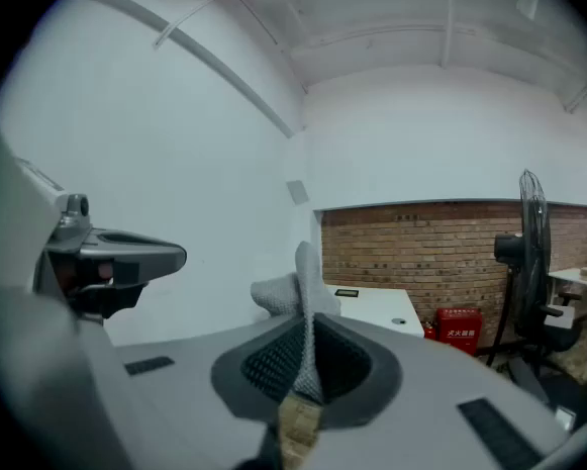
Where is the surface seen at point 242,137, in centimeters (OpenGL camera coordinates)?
(-33.4, 62.0, -87.9)

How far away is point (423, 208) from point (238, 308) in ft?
5.092

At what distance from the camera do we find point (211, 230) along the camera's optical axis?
2.304 feet

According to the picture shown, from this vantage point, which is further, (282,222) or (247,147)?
(282,222)

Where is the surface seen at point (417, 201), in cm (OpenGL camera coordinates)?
(96.7, 27.2, -96.3)

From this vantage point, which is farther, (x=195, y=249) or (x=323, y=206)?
(x=323, y=206)

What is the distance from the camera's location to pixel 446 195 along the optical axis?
811mm

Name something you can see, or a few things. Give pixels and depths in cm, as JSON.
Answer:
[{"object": "cloth", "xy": [298, 285], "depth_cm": 12.2}]

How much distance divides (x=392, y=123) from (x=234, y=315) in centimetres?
186.8

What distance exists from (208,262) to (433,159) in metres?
1.673

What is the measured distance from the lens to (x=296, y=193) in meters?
1.336

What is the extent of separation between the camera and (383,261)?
1.164m

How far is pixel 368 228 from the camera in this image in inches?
49.34

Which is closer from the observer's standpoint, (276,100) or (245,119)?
(245,119)

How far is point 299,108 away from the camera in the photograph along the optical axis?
144.8cm

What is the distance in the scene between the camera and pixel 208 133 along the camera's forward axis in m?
0.671

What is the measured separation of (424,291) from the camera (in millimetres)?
953

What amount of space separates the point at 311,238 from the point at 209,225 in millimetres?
859
